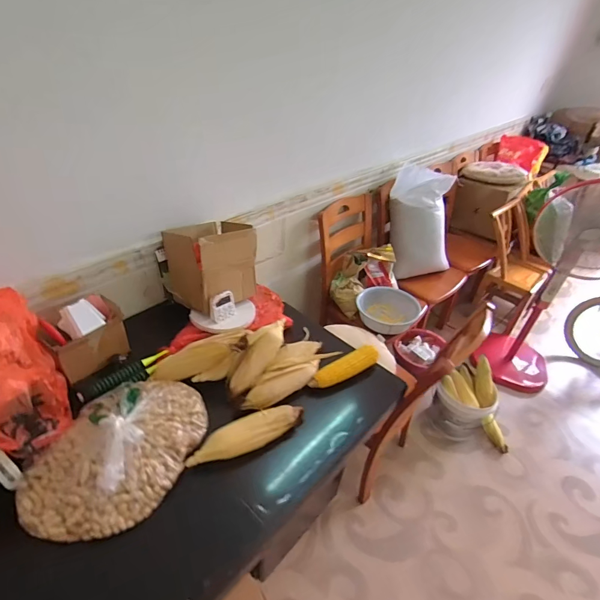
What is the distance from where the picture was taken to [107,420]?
755 millimetres

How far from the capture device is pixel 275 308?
3.888ft

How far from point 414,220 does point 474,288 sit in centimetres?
73.7

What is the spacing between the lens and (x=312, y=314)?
1.763 meters

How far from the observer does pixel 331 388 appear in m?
0.981

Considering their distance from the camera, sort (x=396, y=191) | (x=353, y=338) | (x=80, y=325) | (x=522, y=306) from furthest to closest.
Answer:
(x=522, y=306) > (x=396, y=191) > (x=353, y=338) > (x=80, y=325)

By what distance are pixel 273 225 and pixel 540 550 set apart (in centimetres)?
155.4

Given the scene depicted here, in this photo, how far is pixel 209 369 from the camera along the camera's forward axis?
941 millimetres

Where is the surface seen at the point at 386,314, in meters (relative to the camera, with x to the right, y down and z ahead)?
(0.381, 0.062, 1.627)

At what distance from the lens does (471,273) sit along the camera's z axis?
2.196 meters

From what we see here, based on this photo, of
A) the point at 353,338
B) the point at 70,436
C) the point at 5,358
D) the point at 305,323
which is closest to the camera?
the point at 5,358

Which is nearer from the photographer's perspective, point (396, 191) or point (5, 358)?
point (5, 358)

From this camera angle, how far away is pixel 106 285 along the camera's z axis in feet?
3.457

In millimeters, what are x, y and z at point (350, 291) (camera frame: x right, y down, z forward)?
(229, -40, 1690)

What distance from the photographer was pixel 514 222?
2208 millimetres

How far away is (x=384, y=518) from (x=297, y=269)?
3.382 ft

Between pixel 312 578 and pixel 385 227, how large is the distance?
1.513 meters

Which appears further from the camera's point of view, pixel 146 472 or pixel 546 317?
pixel 546 317

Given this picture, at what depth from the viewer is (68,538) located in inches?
26.10

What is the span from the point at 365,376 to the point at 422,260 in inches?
39.94

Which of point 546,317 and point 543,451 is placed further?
point 546,317

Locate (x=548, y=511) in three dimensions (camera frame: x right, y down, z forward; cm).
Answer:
(96.9, 82.4, 144.4)

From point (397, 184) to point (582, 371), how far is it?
1.405 meters
